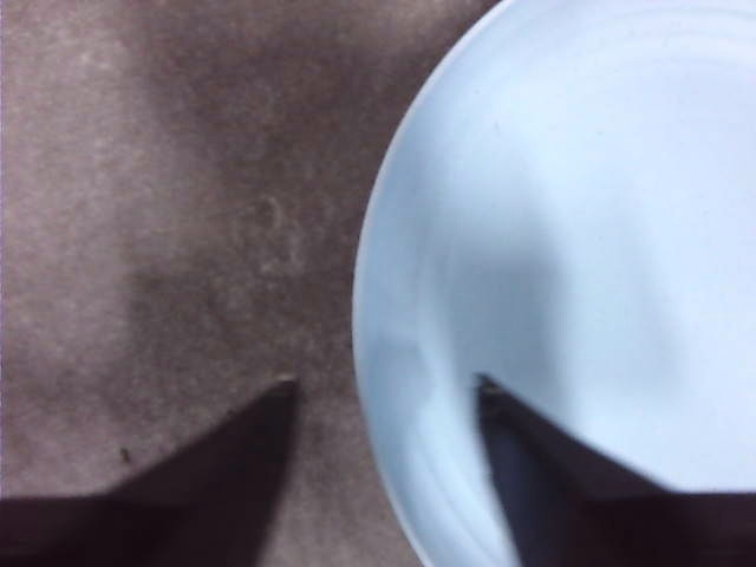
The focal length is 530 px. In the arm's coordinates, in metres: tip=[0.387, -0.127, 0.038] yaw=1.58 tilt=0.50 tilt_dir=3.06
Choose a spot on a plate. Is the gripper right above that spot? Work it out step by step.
Plate: pixel (558, 242)
Where the gripper would land: (388, 408)
Offset right in the image: about 0.051 m
Offset up in the image: about 0.046 m
Image right, in the arm's axes = (cos(yaw), sin(yaw)) = (cos(1.58), sin(1.58)) = (-0.009, 1.000)
Image up, in the arm's axes = (-sin(yaw), cos(yaw)) = (-1.000, -0.009)
Move = offset right * image right + offset up * image up = 0.051 * (-0.009, 1.000) + 0.046 * (-1.000, -0.009) = (-0.046, 0.051) m
New position = tip + move = (0.387, -0.127) + (-0.046, 0.051) = (0.341, -0.076) m
Distance to move = sqrt((-0.046)^2 + 0.051^2) = 0.069 m
Lined up (within 0.02 m)? 0.069 >= 0.02, so no
